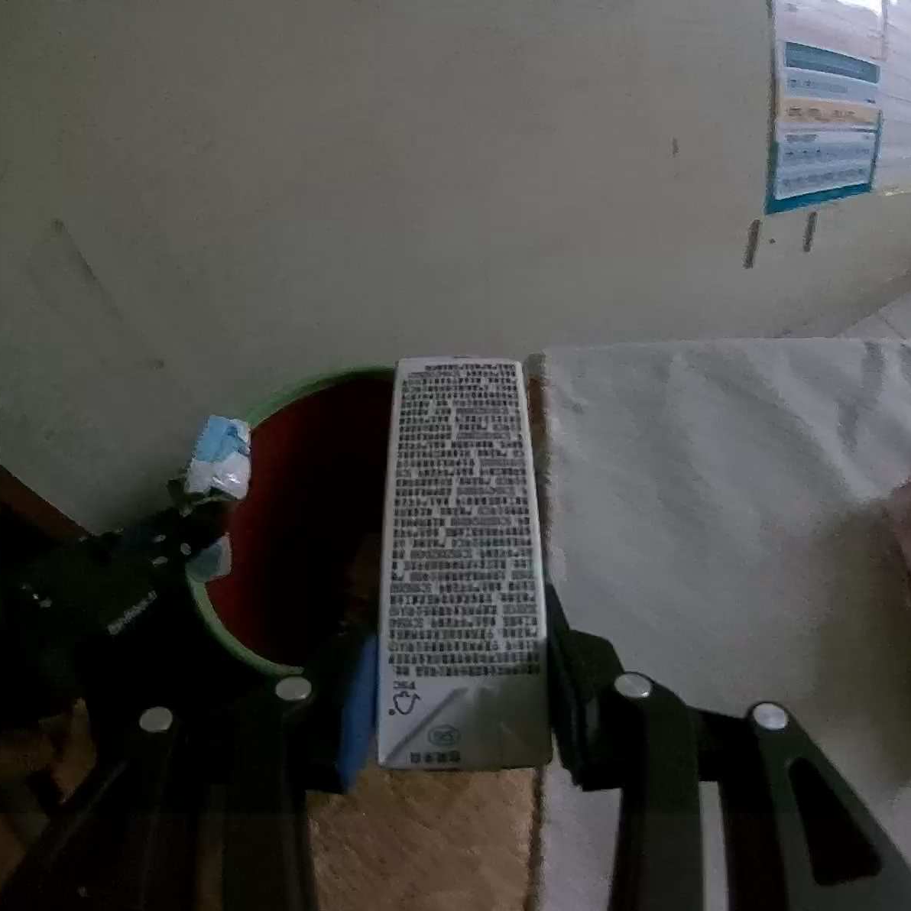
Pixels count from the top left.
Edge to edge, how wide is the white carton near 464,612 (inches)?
1.4 in
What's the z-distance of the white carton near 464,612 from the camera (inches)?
3.9 in
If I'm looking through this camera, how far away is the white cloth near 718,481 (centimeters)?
26.6 cm
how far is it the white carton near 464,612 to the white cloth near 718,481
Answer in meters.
0.233 m
